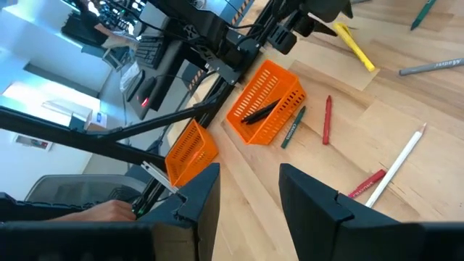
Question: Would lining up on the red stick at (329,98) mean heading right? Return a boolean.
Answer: true

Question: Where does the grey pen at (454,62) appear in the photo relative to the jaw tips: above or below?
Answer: above

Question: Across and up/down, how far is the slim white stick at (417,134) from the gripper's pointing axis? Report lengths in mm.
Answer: 224 millimeters right, then 48 millimeters down

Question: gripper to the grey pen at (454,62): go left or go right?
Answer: right

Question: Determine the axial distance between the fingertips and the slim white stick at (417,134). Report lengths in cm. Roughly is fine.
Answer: approx. 18 centimeters

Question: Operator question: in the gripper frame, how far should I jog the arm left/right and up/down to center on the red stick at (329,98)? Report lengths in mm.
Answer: 159 millimeters right, then 30 millimeters down

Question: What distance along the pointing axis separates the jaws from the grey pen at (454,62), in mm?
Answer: approx. 204 millimeters

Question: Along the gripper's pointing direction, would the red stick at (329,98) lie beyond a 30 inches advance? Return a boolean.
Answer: false

